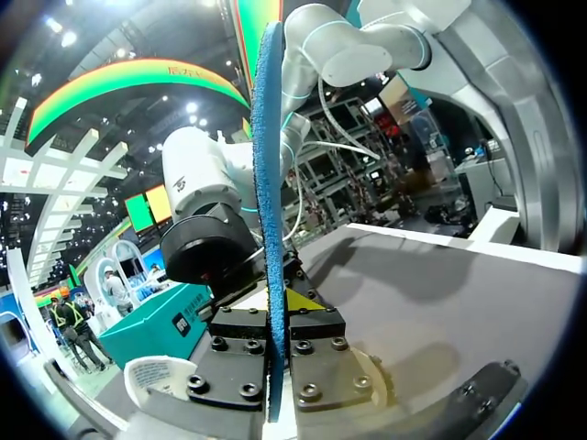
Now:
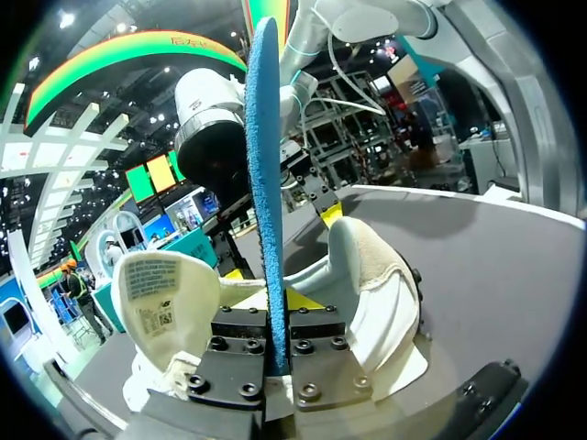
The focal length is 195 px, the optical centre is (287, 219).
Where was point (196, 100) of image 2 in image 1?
[181, 178]
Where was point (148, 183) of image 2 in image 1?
[147, 213]
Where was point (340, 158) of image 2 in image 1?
[337, 189]
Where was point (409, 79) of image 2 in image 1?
[400, 99]
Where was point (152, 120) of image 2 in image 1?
[151, 149]
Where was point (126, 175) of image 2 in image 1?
[125, 203]
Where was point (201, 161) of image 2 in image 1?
[189, 272]
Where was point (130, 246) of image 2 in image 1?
[130, 275]
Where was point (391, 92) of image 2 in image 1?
[383, 114]
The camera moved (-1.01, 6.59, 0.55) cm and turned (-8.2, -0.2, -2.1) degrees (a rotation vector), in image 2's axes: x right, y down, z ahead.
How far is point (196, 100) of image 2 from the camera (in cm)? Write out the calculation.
Same point in image 1: (181, 178)
Lens distortion: too large to triangulate
Depth ≈ 20.0 cm
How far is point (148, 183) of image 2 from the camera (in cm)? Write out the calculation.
Same point in image 1: (147, 213)
Lens distortion: too large to triangulate
Depth ≈ 549.8 cm
